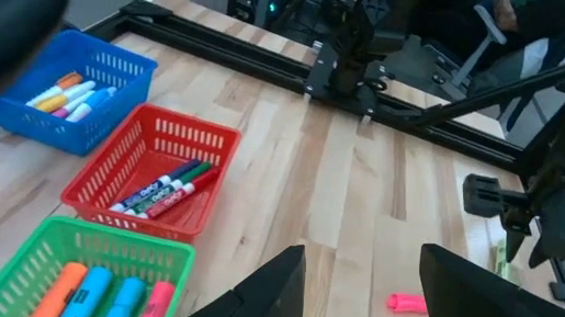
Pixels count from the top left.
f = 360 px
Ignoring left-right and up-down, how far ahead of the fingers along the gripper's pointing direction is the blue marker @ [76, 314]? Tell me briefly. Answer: Still 4.8 inches.
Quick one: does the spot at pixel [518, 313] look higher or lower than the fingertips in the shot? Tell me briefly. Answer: In the shot, the spot at pixel [518, 313] appears lower than the fingertips.
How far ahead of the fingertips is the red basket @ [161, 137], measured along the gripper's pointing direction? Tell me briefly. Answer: Looks like 12.1 inches.
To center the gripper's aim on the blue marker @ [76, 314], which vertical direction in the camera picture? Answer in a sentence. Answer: It has to go down to point at the blue marker @ [76, 314].
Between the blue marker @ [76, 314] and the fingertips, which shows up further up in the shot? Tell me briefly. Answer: The fingertips are further up in the shot.
